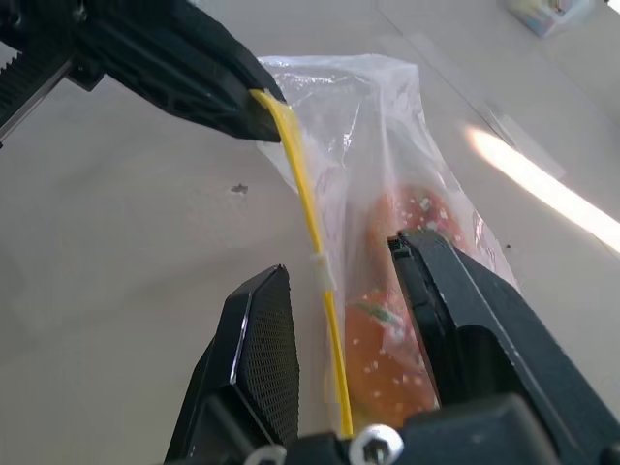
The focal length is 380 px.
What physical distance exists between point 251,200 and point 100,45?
11.3cm

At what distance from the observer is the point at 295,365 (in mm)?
95

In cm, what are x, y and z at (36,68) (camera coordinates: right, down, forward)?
(-8.6, -5.3, 12.1)

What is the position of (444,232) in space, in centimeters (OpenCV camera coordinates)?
(5.9, 0.0, 16.3)

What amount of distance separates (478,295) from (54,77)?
5.54 inches

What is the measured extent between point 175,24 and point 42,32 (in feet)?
0.15

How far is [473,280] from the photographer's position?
0.07 m

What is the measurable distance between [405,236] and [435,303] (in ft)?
0.07

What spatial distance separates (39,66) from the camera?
12.2cm

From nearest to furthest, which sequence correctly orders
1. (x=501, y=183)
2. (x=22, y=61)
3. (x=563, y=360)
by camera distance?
(x=563, y=360)
(x=22, y=61)
(x=501, y=183)

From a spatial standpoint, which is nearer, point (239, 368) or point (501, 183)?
point (239, 368)

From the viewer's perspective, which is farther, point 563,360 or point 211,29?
point 211,29

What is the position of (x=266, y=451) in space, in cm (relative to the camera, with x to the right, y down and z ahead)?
(-0.6, 3.2, 5.6)

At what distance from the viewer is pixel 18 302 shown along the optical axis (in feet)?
0.51

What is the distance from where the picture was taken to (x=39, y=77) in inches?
4.76

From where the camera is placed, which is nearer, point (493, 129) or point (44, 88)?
point (44, 88)

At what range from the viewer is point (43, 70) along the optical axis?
0.12 m

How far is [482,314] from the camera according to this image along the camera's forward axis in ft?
0.20

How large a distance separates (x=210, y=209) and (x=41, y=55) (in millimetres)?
103

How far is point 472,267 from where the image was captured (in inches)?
2.72

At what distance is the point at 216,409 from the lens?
6.3cm

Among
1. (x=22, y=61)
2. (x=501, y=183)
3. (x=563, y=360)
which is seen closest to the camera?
(x=563, y=360)
